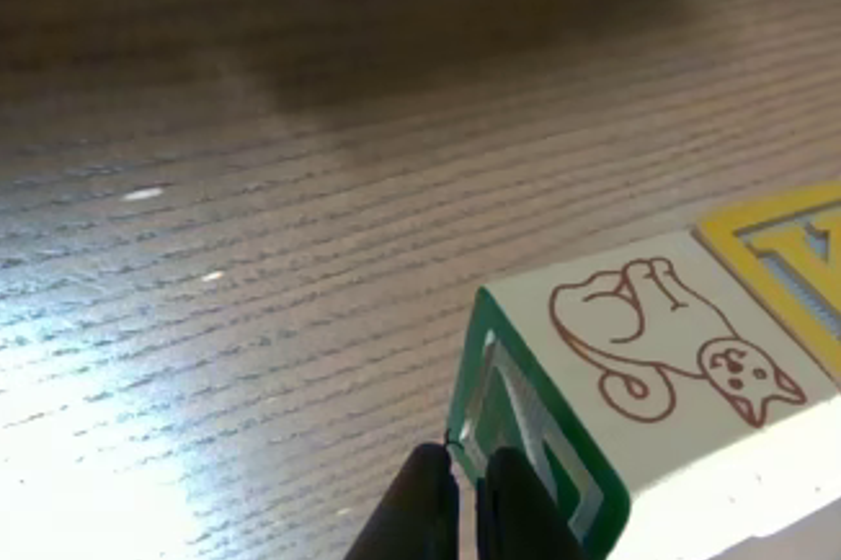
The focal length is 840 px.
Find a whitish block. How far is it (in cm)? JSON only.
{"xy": [638, 375], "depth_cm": 9.0}
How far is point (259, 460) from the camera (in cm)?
14.8
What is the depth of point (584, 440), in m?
0.085
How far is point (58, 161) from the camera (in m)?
0.115
